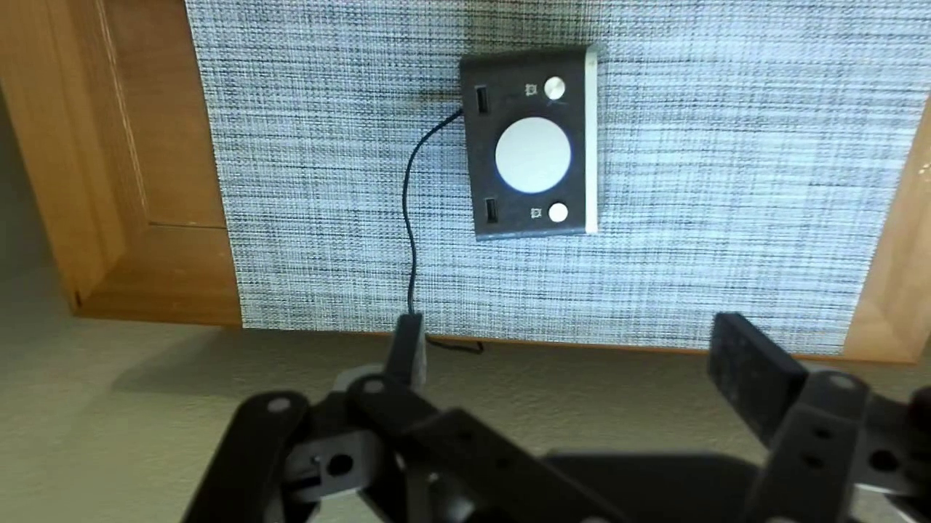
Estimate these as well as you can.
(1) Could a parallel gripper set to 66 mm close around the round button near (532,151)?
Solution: yes
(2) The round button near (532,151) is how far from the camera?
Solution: ~11 in
